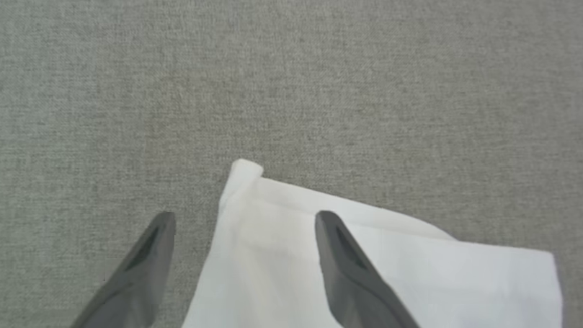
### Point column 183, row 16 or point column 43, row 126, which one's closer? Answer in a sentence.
Pretty sure it's point column 43, row 126.

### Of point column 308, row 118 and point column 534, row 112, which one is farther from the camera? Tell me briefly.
Point column 534, row 112, by depth.

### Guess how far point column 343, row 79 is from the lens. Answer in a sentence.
That's 151 mm.

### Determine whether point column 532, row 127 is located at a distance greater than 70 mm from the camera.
Yes

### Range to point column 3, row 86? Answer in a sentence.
It's roughly 125 mm from the lens.

